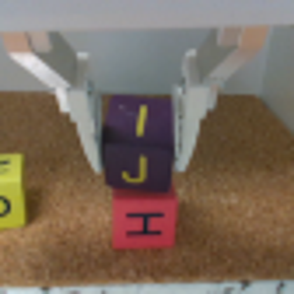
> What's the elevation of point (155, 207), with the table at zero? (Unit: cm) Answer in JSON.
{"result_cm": 3.0}
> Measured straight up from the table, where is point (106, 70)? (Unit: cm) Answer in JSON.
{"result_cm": 2.0}
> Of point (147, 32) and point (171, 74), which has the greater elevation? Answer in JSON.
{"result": "point (147, 32)"}
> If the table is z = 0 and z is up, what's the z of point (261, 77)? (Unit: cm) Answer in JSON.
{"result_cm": 2.1}
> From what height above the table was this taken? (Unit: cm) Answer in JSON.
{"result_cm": 14.9}
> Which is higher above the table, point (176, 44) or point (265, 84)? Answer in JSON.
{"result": "point (176, 44)"}
